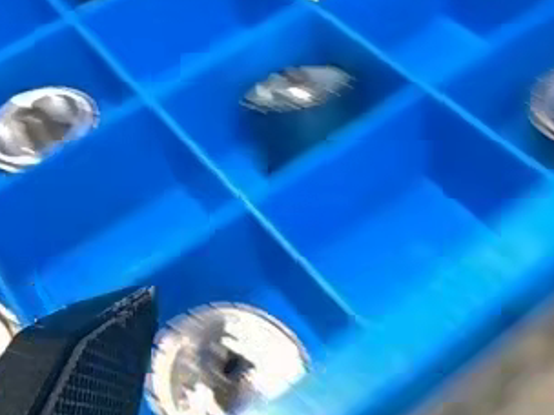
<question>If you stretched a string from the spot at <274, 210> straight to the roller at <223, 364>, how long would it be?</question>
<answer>4.2 centimetres</answer>
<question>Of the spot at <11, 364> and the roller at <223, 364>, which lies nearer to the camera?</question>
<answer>The spot at <11, 364></answer>
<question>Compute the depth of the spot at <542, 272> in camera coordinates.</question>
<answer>13.8 centimetres</answer>
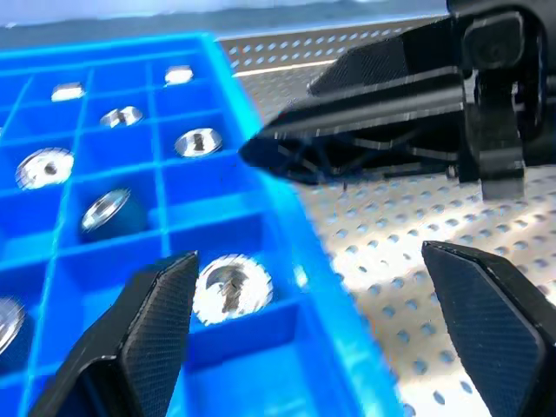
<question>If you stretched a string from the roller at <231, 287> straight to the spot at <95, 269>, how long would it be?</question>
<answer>6.9 centimetres</answer>
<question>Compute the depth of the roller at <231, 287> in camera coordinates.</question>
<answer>16.9 centimetres</answer>
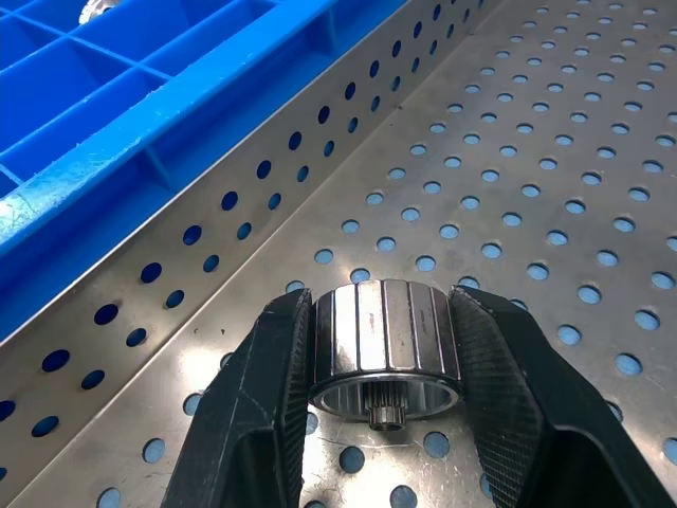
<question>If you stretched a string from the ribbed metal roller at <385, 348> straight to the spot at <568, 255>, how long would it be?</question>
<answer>9.2 centimetres</answer>
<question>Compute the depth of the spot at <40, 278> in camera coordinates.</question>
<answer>9.9 centimetres</answer>
